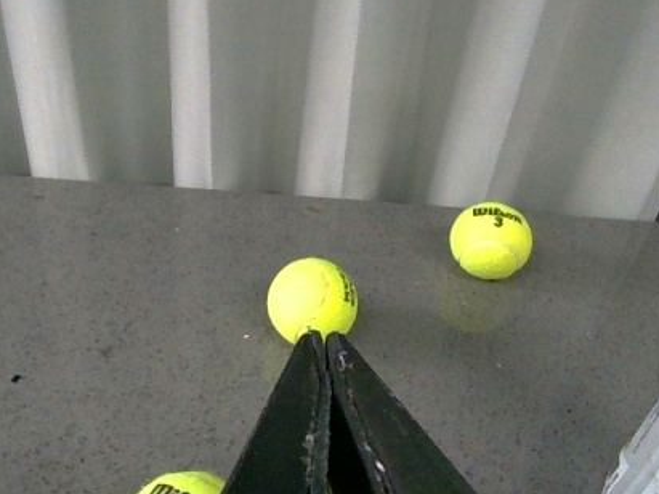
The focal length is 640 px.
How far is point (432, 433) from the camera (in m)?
0.425
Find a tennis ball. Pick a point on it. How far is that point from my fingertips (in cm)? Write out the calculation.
Where the fingertips would meet: at (310, 359), depth ≈ 10.2 cm
Tennis ball: at (491, 238), depth ≈ 54.5 cm
Ahead = object depth − fingertip depth = 54.5 − 10.2 = 44.3 cm
Right of the fingertips ≈ 19.3 cm
Down from the fingertips ≈ -1.0 cm
Straight-line distance = √(ahead² + right² + down²) = √(44.3² + 19.3² + (-1.0)²) = 48.3 cm
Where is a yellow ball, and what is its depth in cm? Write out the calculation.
Position in the image: (313, 295)
Edge pixels: (268, 306), (355, 289)
Apparent span = √((355 − 268)² + (306 − 289)²) = 89 px
Actual span ≈ 6.4 cm
Distance = focal length × actual span / apparent span = 640 × 6.4 / 89 = 46.0 cm
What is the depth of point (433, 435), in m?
0.424
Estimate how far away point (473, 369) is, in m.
0.480
